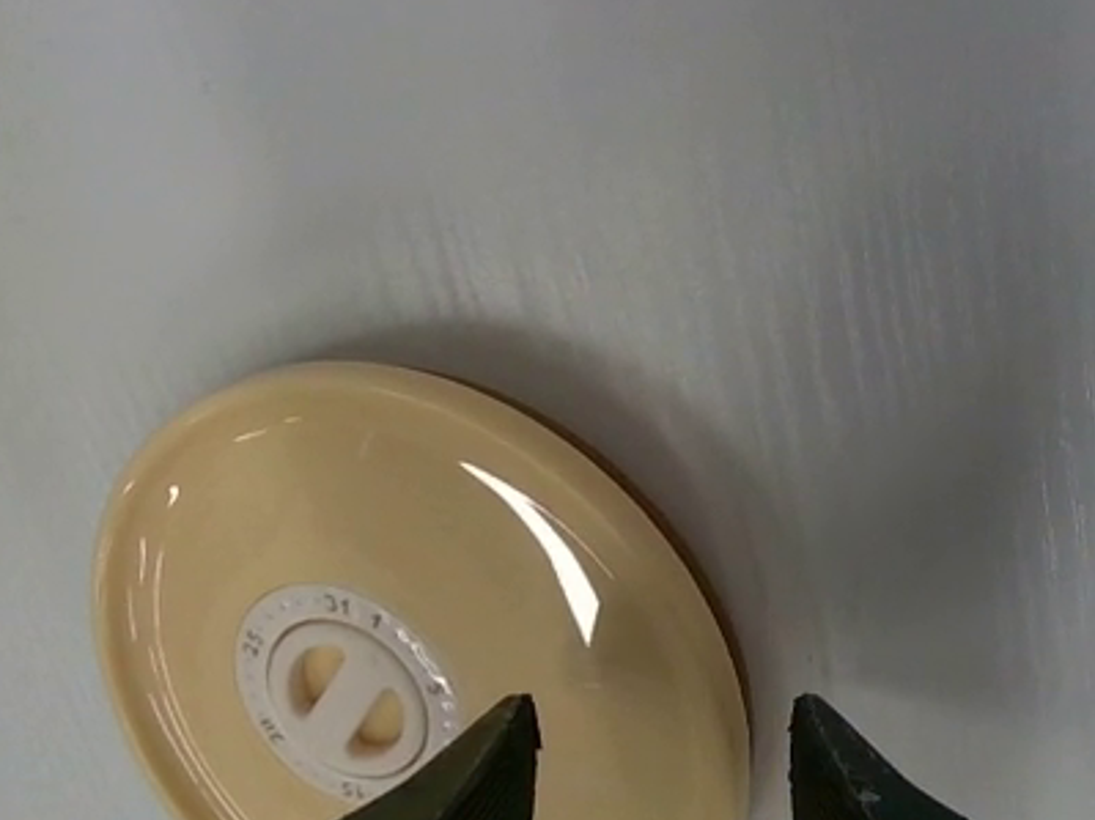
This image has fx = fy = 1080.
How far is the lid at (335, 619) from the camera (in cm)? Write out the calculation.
Real size ~ 11.3 cm
Opposite edges: (106, 511), (745, 815)
Size in pixels = sqrt((745 - 106)**2 + (815 - 511)**2) = 708 px
Depth = focal length * real size / size in pixels = 1080 * 11.3 / 708 = 17.2 cm
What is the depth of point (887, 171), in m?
0.125
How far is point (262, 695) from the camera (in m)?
0.182
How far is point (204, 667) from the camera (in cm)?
18.4
